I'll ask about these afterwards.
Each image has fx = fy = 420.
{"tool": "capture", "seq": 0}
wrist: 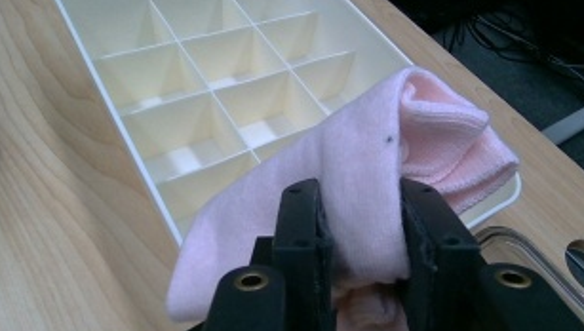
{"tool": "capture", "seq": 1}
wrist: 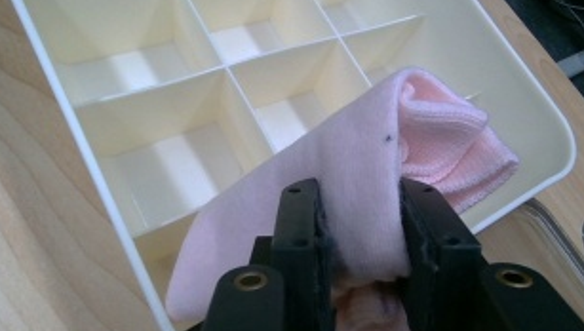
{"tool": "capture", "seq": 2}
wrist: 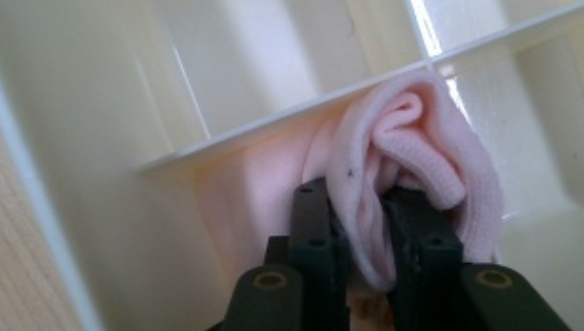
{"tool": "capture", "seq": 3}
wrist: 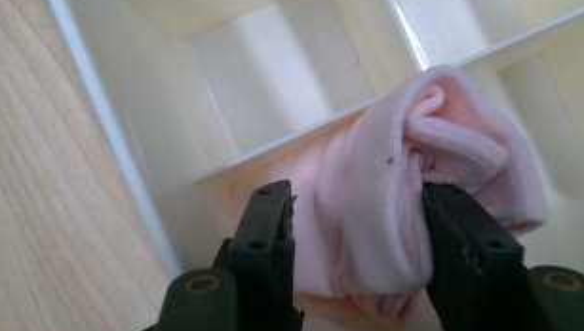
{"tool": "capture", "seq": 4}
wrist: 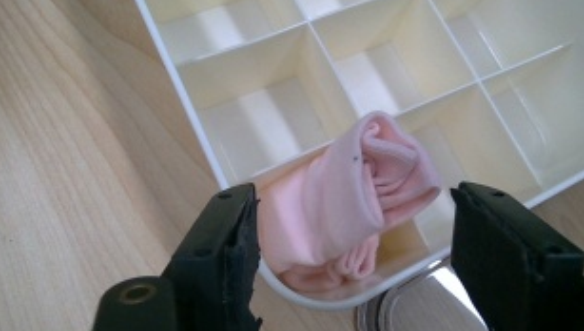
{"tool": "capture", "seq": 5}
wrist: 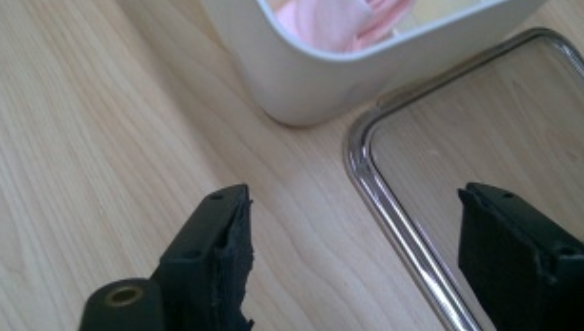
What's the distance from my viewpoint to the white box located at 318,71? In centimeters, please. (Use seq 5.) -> That's 16.2 cm.
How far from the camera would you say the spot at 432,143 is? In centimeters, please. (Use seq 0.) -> Its depth is about 10.1 cm.
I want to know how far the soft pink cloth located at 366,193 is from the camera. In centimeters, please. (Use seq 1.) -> 8.8 cm.
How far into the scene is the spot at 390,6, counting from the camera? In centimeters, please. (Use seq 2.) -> Approximately 12.8 cm.
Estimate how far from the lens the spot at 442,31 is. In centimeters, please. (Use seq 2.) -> The depth is 13.0 cm.
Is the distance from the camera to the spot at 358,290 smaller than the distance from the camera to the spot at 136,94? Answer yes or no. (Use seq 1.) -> Yes.
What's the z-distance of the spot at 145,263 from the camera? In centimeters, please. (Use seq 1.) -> It's about 18.5 cm away.
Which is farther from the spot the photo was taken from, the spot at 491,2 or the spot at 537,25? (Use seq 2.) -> The spot at 491,2 sits farther back.
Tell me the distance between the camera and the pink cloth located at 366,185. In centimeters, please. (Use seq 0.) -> It's roughly 8.8 cm from the lens.
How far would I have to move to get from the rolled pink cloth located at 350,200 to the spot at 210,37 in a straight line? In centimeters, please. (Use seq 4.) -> Best guess: 14.0 cm.
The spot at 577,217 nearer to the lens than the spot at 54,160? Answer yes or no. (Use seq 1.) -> No.
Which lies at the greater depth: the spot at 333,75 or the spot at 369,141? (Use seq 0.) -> It would be the spot at 333,75.
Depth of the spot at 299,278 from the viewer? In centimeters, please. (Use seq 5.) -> Roughly 20.1 cm.
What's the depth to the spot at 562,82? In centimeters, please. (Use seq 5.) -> 27.7 cm, roughly.
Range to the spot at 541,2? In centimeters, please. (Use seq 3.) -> Roughly 13.9 cm.
